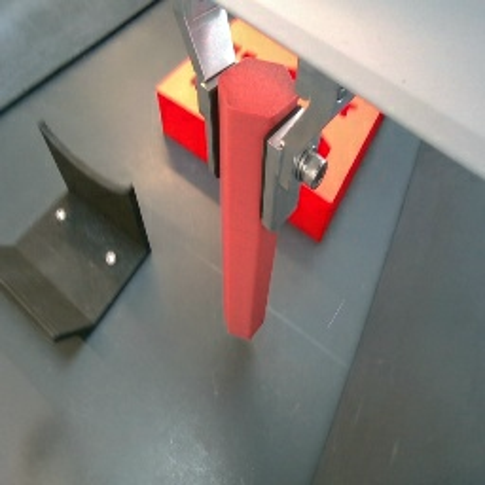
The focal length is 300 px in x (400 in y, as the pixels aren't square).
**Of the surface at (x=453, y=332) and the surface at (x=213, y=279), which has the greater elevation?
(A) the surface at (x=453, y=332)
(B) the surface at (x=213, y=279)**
A

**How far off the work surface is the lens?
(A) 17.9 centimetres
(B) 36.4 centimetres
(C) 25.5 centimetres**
C

